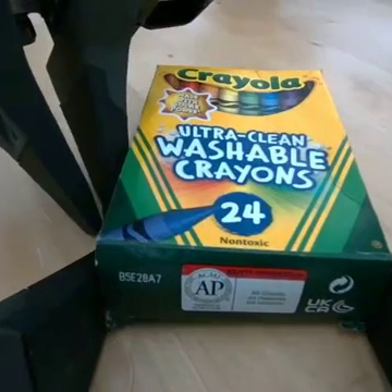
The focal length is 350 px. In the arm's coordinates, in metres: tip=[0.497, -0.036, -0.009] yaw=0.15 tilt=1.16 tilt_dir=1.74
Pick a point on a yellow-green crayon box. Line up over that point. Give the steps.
Yellow-green crayon box: at (243, 163)
Where the gripper would land: (229, 257)
Error right in the image ~ 0.005 m
Error up in the image ~ 0.017 m
Image right, in the arm's axes = (cos(yaw), sin(yaw)) = (cos(0.15), sin(0.15)) = (0.989, 0.149)
Image up, in the arm's axes = (-sin(yaw), cos(yaw)) = (-0.149, 0.989)
Move = error right * image right + error up * image up = 0.005 * (0.989, 0.149) + 0.017 * (-0.149, 0.989) = (0.002, 0.018) m
New position = tip + move = (0.497, -0.036) + (0.002, 0.018) = (0.499, -0.018) m
Length of the move = sqrt(0.002**2 + 0.018**2) = 0.018 m
Lined up before the move (within 0.02 m)? 0.018 < 0.02, so yes
